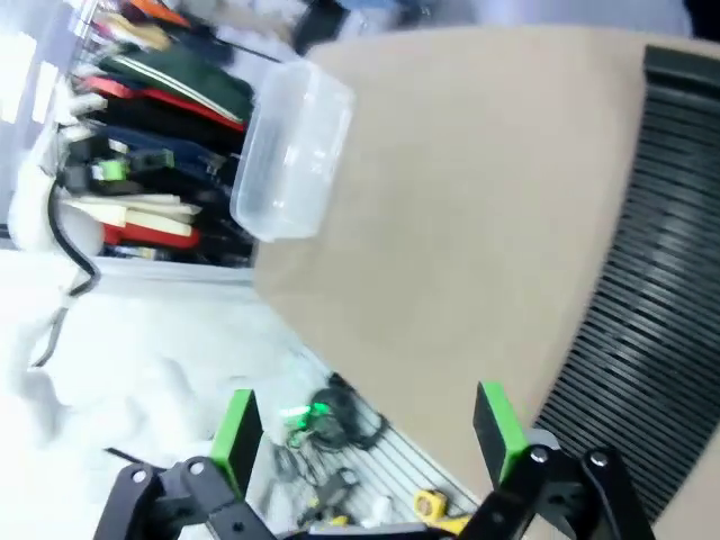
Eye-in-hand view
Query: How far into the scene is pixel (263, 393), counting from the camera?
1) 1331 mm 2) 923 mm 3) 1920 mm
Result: 2) 923 mm
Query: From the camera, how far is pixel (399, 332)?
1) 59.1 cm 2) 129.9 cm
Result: 1) 59.1 cm
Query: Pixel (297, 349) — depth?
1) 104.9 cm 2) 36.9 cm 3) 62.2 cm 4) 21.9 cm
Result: 1) 104.9 cm
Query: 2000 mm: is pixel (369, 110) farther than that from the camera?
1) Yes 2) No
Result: 2) No
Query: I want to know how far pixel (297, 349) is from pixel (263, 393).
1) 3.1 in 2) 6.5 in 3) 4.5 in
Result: 2) 6.5 in
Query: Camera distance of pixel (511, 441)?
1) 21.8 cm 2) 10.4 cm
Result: 2) 10.4 cm
